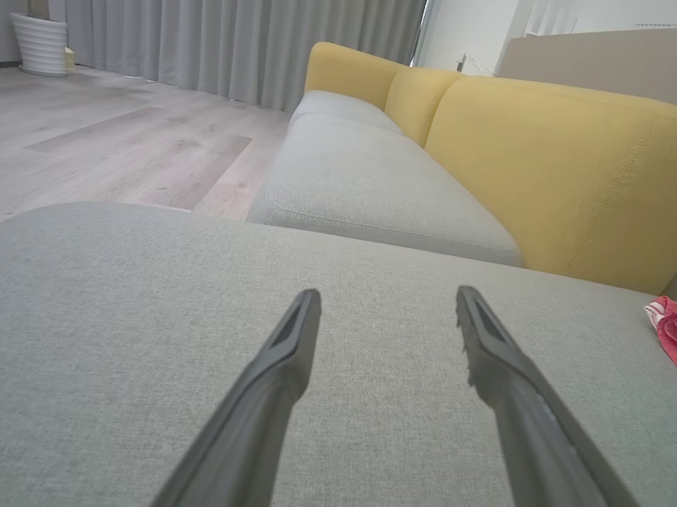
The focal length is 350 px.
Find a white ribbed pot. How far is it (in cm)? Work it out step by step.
Position in the image: (39, 34)
Edge pixels: (19, 44), (65, 44)
Span in pixels = 65 - 19 = 46 px
Actual span ≈ 29.2 cm
Distance from the camera = focal length × actual span / span in pixels = 350 × 29.2 / 46 = 222.2 cm
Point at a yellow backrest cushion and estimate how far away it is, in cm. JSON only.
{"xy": [597, 170], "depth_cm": 64.7}
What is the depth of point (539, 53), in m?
1.435
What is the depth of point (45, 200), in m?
1.011
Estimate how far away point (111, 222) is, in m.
0.367
